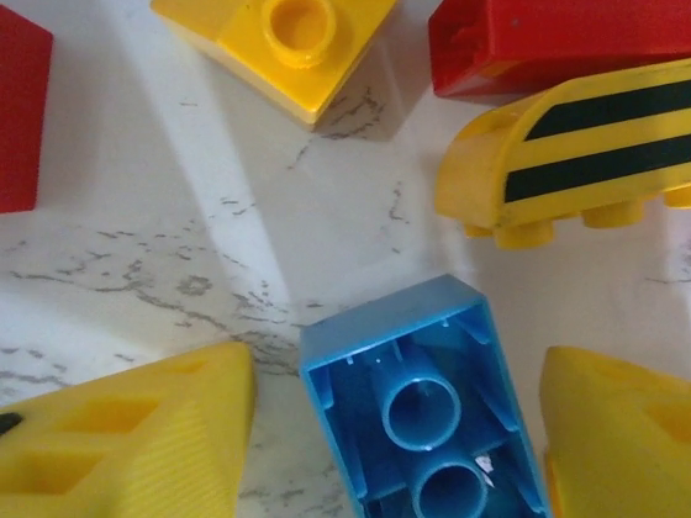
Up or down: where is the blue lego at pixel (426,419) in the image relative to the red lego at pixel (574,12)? Down.
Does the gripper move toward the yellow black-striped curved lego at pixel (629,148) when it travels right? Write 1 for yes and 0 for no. 1
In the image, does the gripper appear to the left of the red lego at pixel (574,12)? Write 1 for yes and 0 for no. 1
